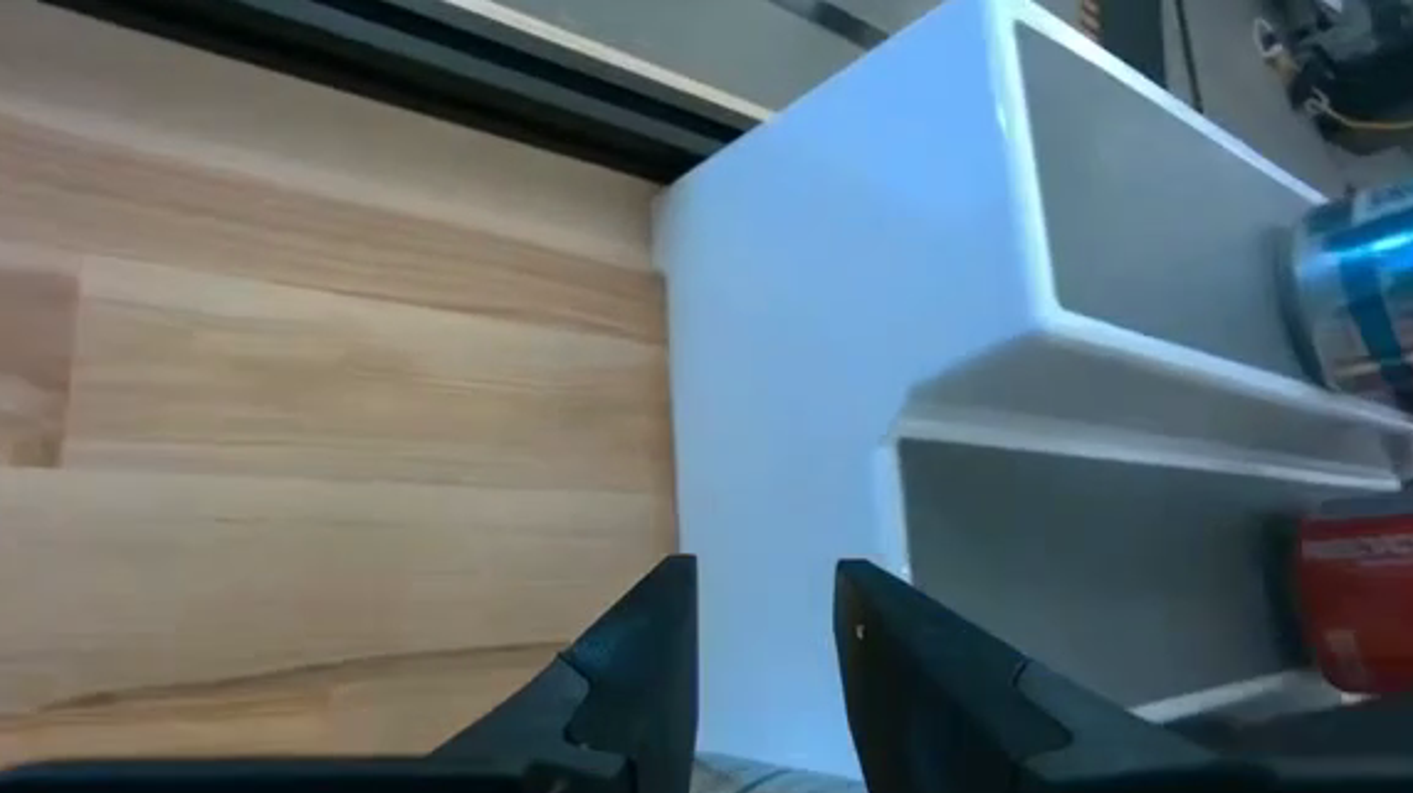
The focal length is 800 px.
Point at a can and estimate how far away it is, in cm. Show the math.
Pixel: (1384, 295)
Endpoints: (1382, 188), (1382, 401)
Apparent size = 401 − 188 = 213 px
True size ≈ 5.4 cm
Distance = focal length × true size ÷ apparent size = 800 × 5.4 ÷ 213 = 20.3 cm
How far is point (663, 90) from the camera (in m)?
0.228
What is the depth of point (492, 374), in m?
0.201
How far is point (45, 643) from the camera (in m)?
0.142
